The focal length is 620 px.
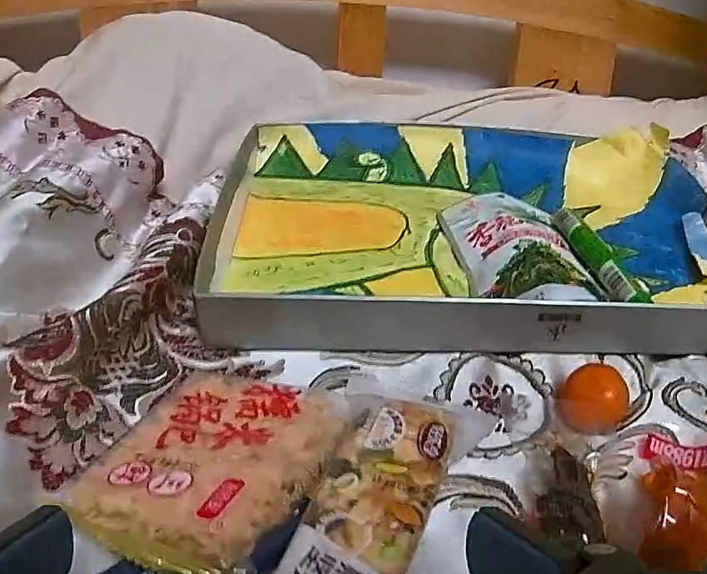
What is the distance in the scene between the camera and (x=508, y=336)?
1.020ft

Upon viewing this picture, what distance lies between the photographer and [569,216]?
41.7cm

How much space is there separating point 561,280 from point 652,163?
9.49 inches

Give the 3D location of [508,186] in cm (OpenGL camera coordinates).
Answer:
(12.6, 8.3, -48.7)

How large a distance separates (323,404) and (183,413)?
5.8 centimetres

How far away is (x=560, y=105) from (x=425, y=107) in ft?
0.449

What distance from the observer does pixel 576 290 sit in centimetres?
31.6

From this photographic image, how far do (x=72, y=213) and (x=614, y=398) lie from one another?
0.321m

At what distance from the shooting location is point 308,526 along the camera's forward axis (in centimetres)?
17.2

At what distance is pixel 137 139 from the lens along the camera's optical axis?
0.423 m

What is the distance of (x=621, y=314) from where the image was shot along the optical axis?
302 millimetres

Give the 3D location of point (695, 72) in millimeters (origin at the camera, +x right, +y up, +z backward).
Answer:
(422, 270, -641)

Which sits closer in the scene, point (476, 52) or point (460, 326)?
point (460, 326)

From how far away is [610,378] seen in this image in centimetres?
27.8

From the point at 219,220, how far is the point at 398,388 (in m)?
0.160

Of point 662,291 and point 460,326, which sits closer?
point 460,326

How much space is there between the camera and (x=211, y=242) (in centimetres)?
35.4

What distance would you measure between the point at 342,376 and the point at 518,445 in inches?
3.66

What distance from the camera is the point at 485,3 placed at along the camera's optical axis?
1.916 feet

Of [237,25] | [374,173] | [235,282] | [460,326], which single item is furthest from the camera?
[237,25]

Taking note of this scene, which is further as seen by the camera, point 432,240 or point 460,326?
point 432,240

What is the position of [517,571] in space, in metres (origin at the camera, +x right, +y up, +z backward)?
(0.034, -0.054, -0.109)

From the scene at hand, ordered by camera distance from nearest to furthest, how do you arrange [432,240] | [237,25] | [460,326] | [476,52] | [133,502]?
[133,502]
[460,326]
[432,240]
[237,25]
[476,52]
